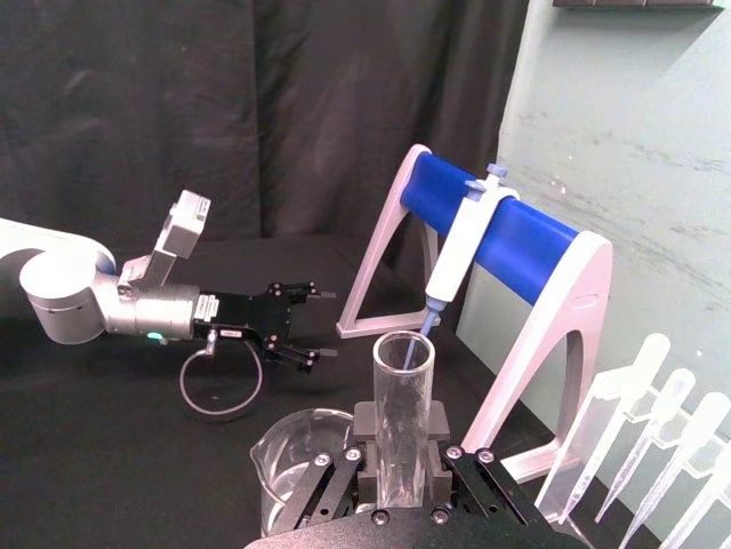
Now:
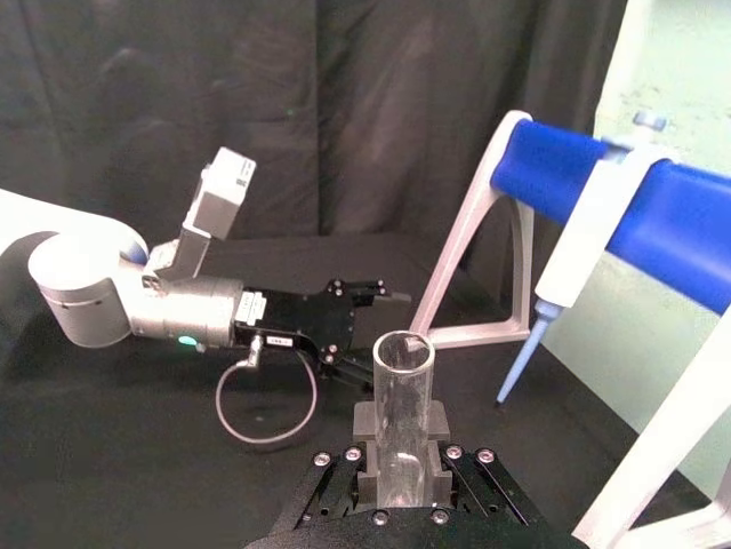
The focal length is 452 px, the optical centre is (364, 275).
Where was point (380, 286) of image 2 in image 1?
[312, 287]
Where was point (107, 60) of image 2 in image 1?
[60, 80]
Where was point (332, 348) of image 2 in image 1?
[273, 337]
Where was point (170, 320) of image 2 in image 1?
[140, 320]
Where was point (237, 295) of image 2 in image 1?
[195, 298]
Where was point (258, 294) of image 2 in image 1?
[212, 296]
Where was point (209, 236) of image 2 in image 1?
[175, 256]
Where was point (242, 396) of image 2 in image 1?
[201, 378]
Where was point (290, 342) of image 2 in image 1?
[239, 334]
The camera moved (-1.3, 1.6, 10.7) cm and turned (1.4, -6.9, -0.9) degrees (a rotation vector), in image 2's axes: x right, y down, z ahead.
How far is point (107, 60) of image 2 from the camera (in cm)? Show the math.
Match in image 1: (60, 80)
Lens distortion: small
Corrected for the turn = (60, 80) rotated by (-1.4, 6.9, 0.9) degrees = (139, 102)
Shift in y = 102 - 60 = 42 px
Pixels from centre = 102 - 275 = -173 px
Depth = (focal length * move down - pixels from centre * move ahead) / shift = (452 * 1.6 - (-173) * 10.7) / 42 = (723.2 - (-1851.1)) / 42 = 2574.3 / 42 = 61.3 cm
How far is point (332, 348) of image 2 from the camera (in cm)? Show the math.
Match in image 1: (273, 337)
Lens distortion: small
Corrected for the turn = (273, 337) rotated by (-1.4, 6.9, 0.9) degrees = (327, 346)
Shift in x = 327 - 332 = -5 px, too small to triangulate
Depth by eye ~ 35.9 cm
